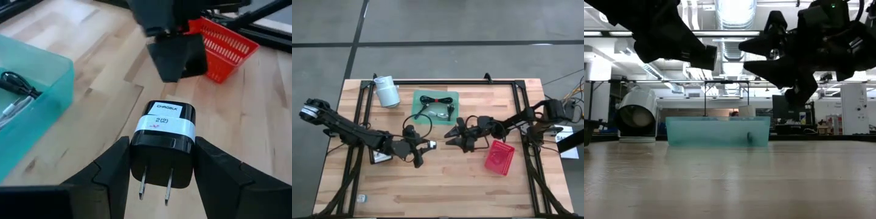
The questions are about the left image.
Question: Find the difference in distance from the camera, the spot at pixel [171, 208] versus the spot at pixel [142, 144]. Reply in plain English.
Answer: Around 18.0 cm, I think.

Question: Find the difference in distance from the camera, the spot at pixel [55, 107] versus the black charger plug at [163, 146]. Reply in plain English.
Answer: Around 20.5 cm, I think.

Question: Find the difference in distance from the camera, the spot at pixel [147, 57] versus the spot at pixel [95, 127]. Reply in plain English.
Answer: Around 13.6 cm, I think.

Question: Which is closer: the spot at pixel [137, 146], the spot at pixel [279, 126]? Reply in plain English.
Answer: The closer one is the spot at pixel [137, 146].

Question: Please determine how far apart the black charger plug at [163, 146] and the spot at pixel [55, 107] are. Reply in plain English.
Answer: Somewhere around 25.1 cm.

